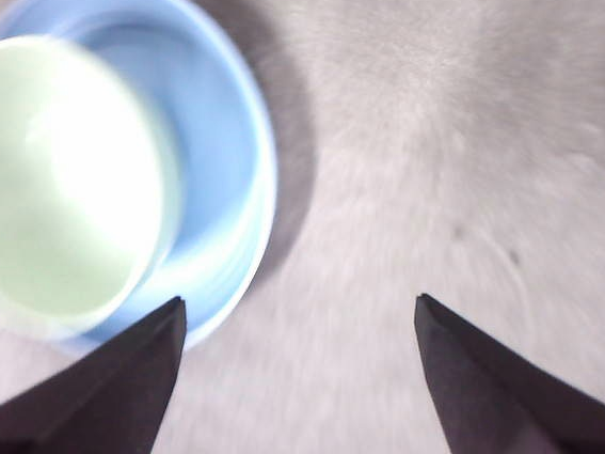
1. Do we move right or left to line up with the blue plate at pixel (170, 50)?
Left.
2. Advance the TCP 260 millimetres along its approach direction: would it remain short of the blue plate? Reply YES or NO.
NO.
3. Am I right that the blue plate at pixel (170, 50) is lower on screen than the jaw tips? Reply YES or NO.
NO.
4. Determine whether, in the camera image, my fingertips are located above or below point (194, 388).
Above.
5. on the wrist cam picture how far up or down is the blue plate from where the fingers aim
Up: 52 millimetres.
